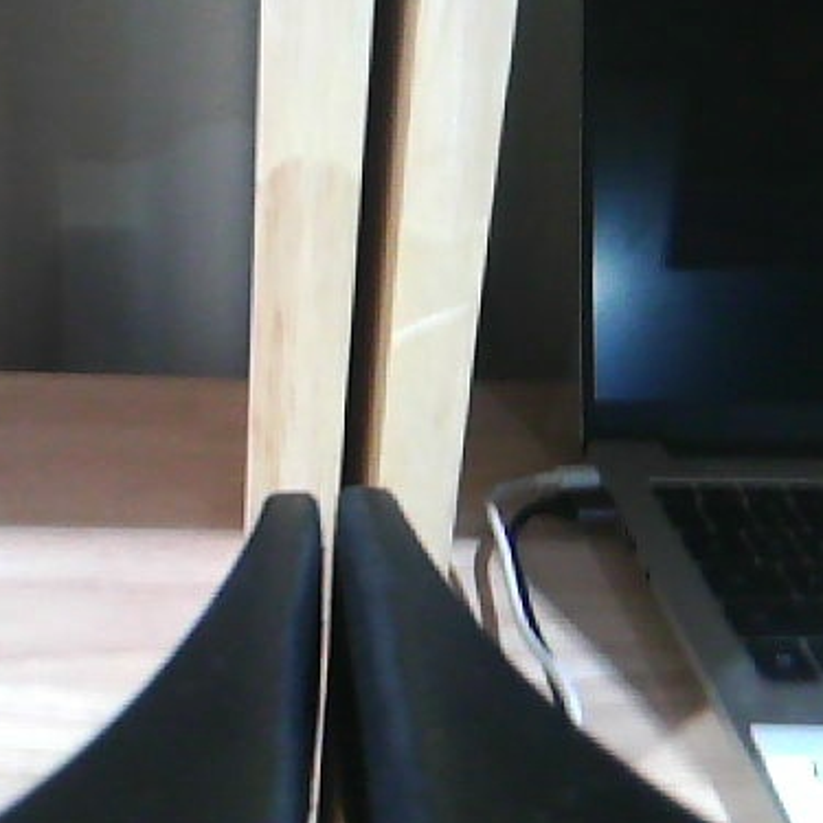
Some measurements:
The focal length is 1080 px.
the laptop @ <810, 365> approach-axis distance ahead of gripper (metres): 0.317
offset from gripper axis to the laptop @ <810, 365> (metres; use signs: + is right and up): (0.214, -0.128)
